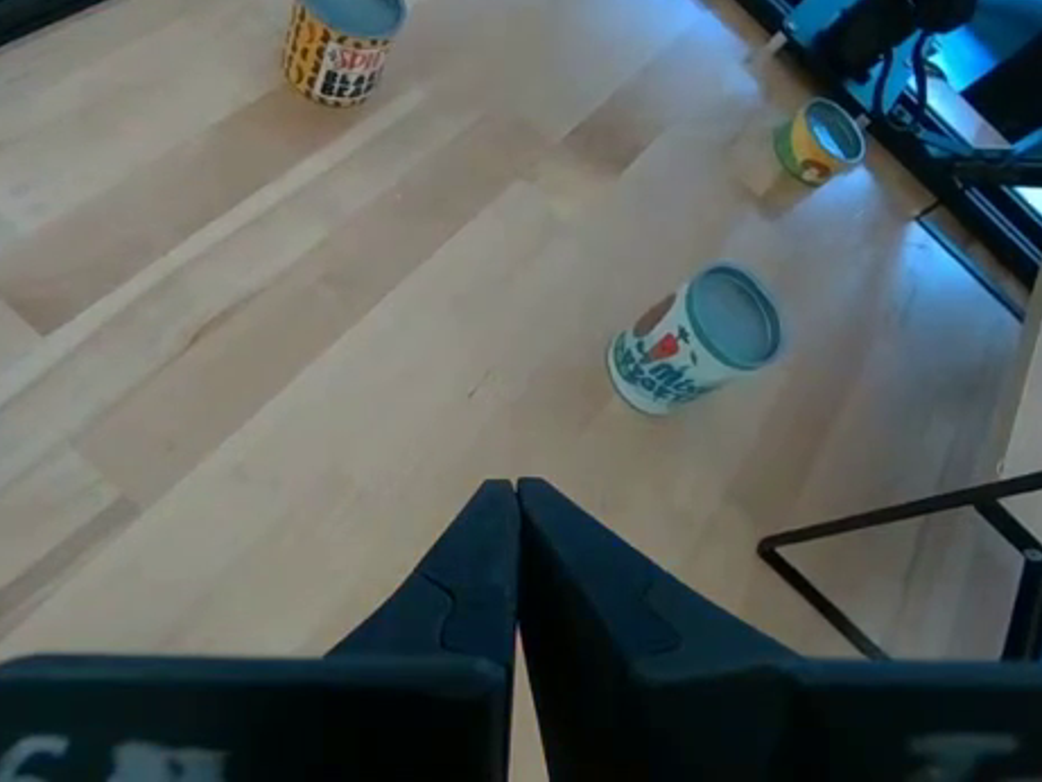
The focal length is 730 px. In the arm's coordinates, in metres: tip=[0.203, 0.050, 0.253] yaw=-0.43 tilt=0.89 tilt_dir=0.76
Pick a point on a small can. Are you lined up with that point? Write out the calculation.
Small can: pixel (706, 337)
Going straight down, the gripper lands at: (218, 662)
Error right in the picture ≈ 0.222 m
Error up in the picture ≈ 0.168 m
Picture right, in the arm's axes = (cos(yaw), sin(yaw)) = (cos(-0.43), sin(-0.43)) = (0.909, -0.417)
Picture up, in the arm's axes = (-sin(yaw), cos(yaw)) = (0.417, 0.909)
Move = error right × picture right + error up × picture up = 0.222 × (0.909, -0.417) + 0.168 × (0.417, 0.909) = (0.272, 0.060) m
Target = tip + move = (0.203, 0.050) + (0.272, 0.060) = (0.475, 0.110) m
Distance to move = √(0.272² + 0.060²) = 0.279 m
Lined up (within 0.02 m)? 0.279 ≥ 0.02, so no
